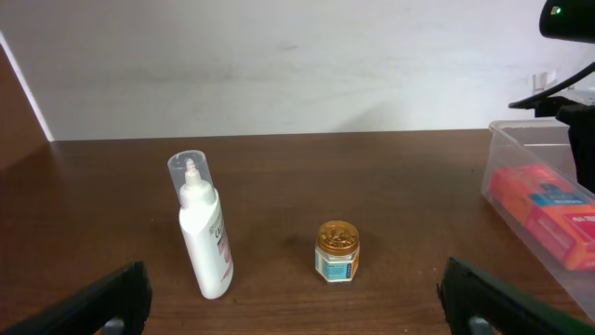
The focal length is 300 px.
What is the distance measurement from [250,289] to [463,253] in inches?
9.13

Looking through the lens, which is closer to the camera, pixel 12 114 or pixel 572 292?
pixel 572 292

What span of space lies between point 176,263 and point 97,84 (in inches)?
17.86

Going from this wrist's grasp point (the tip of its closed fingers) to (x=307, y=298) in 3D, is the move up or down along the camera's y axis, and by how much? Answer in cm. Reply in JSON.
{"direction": "down", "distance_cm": 9.0}

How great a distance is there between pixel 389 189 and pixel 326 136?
8.25 inches

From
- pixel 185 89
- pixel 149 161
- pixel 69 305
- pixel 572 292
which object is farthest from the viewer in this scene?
pixel 185 89

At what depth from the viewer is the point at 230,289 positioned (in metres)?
0.298

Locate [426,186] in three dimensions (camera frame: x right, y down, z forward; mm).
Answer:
(187, 27, 443)

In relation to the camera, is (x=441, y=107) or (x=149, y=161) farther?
(x=441, y=107)

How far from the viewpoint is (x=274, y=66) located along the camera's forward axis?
55.9 cm

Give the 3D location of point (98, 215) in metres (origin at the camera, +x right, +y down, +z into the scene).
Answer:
(-0.277, 0.065, 0.413)

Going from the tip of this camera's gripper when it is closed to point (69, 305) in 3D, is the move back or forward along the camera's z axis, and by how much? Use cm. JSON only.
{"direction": "back", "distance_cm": 3.0}

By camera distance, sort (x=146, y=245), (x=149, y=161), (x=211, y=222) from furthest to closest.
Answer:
(x=149, y=161), (x=146, y=245), (x=211, y=222)

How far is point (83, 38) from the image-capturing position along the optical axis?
0.546 m

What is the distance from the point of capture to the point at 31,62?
574 mm

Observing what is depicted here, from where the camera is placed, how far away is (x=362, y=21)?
0.519 m

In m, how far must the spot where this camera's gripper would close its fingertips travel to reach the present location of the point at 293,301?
0.211

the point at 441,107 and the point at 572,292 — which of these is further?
the point at 441,107

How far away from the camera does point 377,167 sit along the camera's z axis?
49.9cm

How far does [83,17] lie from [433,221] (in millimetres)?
662

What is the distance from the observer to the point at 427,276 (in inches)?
11.94

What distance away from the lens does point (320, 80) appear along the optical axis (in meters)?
0.571

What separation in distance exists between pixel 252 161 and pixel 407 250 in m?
0.301

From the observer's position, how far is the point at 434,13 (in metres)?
0.512

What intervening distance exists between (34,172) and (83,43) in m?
0.249

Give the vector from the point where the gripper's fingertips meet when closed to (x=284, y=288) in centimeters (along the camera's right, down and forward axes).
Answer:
(-1.3, 8.5, 20.1)

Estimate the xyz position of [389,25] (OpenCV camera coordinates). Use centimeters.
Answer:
(15.6, -24.8, 52.1)
